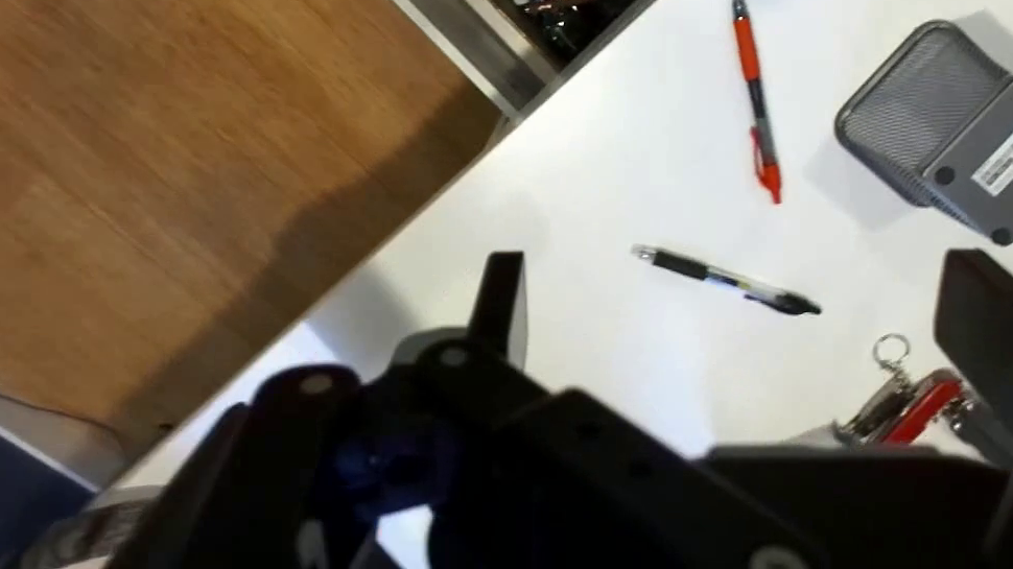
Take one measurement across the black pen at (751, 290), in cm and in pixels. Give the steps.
Physical span ≈ 14.1 cm
Endpoints: (632, 250), (819, 313)
Span in pixels = √((819 - 632)² + (313 - 250)²) = 197 px
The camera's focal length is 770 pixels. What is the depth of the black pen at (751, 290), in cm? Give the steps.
Depth = focal length × physical span / span in pixels = 770 × 14.1 / 197 = 55.1 cm
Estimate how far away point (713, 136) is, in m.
0.507
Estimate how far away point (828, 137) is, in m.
0.506
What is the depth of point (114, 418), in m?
1.451
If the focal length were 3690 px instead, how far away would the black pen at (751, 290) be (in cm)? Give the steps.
Depth = focal length × physical span / span in pixels = 3690 × 14.1 / 197 = 264.1 cm
